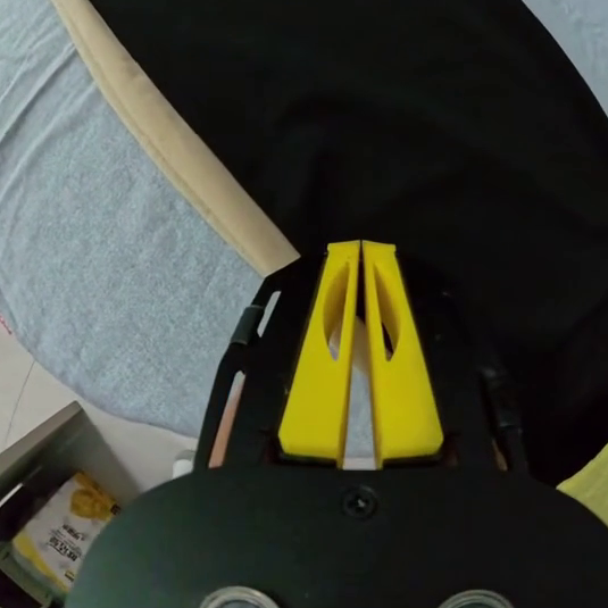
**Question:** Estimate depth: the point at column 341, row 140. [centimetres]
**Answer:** 17.8 centimetres

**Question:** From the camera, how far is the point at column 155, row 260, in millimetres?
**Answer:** 201 millimetres

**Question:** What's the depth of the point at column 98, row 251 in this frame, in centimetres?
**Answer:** 20.1 centimetres

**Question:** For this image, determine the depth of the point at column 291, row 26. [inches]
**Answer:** 6.5 inches

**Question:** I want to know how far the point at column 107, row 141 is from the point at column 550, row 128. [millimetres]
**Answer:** 330 millimetres

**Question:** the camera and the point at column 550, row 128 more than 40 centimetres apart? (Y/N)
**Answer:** N

